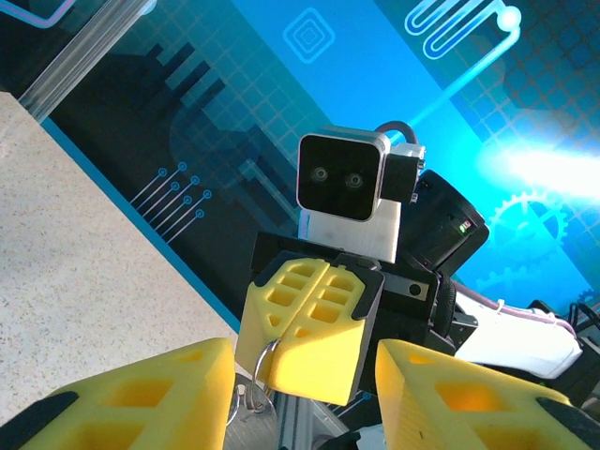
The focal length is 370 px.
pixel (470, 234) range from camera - 0.25m
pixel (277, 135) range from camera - 0.70m
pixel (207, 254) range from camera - 0.76m
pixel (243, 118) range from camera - 0.70m
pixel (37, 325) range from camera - 0.40m
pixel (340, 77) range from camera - 0.67m
